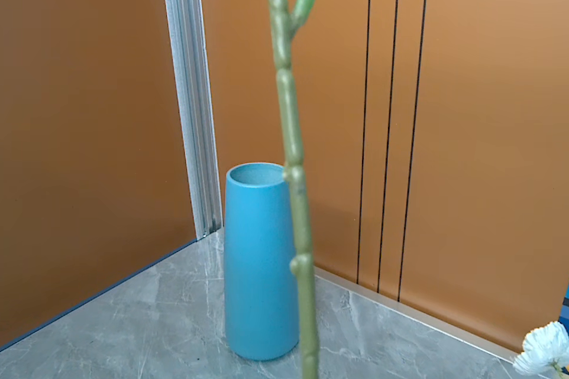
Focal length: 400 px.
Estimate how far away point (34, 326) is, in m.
0.606
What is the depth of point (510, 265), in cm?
49.9
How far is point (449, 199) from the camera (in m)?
0.521
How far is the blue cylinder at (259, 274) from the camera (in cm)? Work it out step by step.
Physical size ≈ 22.1 cm
Edges: (256, 162), (262, 360)
Size in pixels = √((262 − 256)² + (360 − 162)²) = 198 px
Depth = focal length × physical size / size in pixels = 400 × 22.1 / 198 = 44.6 cm
